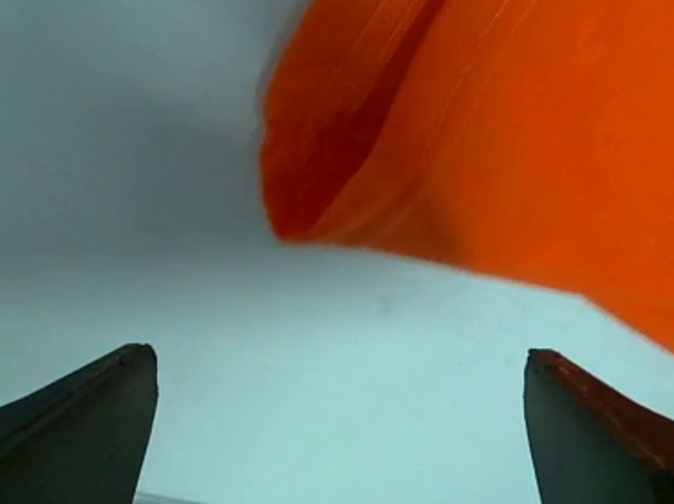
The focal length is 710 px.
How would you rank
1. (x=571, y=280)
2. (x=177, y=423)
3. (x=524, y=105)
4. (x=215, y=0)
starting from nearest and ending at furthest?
1. (x=215, y=0)
2. (x=524, y=105)
3. (x=571, y=280)
4. (x=177, y=423)

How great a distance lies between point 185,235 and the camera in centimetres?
17.9

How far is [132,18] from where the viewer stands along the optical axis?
137 millimetres

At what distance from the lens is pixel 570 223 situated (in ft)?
0.608

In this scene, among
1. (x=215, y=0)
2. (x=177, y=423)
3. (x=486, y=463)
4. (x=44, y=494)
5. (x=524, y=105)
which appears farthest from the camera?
(x=486, y=463)

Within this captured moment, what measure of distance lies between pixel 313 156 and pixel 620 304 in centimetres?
11.4

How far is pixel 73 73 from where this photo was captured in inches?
5.64

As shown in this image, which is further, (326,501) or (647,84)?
(326,501)

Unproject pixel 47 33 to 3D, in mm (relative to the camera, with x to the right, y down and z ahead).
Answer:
(-55, -41, 137)

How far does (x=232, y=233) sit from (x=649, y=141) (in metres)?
0.106

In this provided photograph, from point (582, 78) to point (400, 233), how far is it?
53 mm

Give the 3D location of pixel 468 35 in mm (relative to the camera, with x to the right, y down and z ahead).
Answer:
(26, -43, 141)

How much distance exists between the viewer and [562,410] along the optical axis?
11.5 cm

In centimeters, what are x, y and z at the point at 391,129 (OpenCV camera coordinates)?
(1.1, -2.5, 14.4)

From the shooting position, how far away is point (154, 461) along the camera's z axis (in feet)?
0.840

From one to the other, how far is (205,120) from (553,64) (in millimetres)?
76

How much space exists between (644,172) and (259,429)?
0.152 m

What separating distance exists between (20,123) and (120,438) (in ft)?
0.228

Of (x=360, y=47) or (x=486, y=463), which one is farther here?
(x=486, y=463)

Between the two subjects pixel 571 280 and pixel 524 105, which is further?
pixel 571 280

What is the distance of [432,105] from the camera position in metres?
0.146

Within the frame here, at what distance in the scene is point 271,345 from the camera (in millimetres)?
216

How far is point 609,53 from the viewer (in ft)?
0.501
